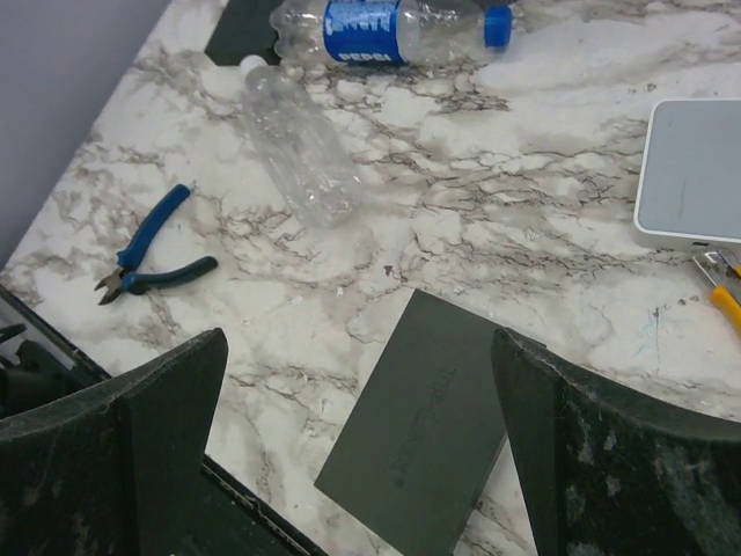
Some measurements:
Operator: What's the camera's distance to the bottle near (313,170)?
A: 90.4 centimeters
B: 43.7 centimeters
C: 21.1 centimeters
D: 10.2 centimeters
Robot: B
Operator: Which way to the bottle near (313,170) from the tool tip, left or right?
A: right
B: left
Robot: B
